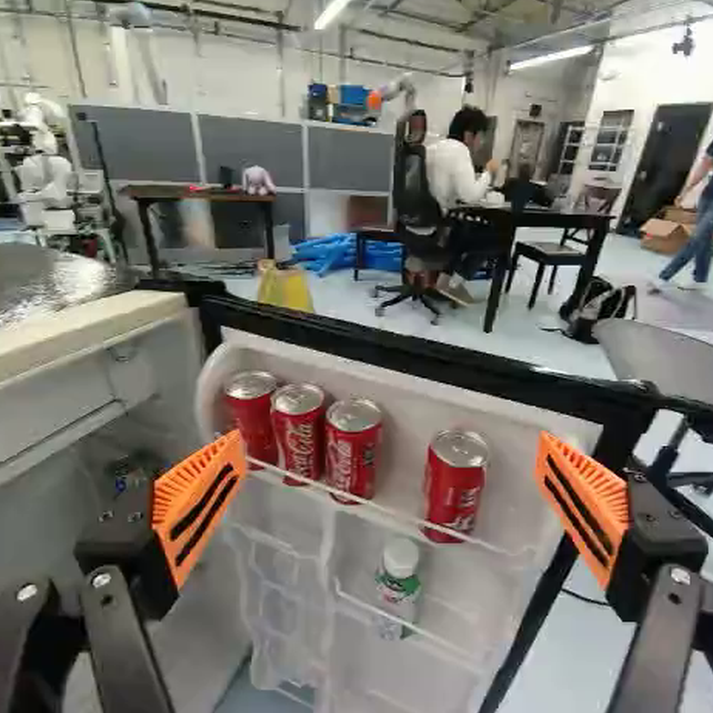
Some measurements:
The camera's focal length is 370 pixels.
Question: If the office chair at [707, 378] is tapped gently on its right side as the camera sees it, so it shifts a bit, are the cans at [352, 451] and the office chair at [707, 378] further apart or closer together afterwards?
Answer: closer together

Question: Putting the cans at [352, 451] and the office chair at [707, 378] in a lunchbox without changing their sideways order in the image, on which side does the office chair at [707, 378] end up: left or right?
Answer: right

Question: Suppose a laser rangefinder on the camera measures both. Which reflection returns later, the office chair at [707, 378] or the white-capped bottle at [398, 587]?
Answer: the office chair

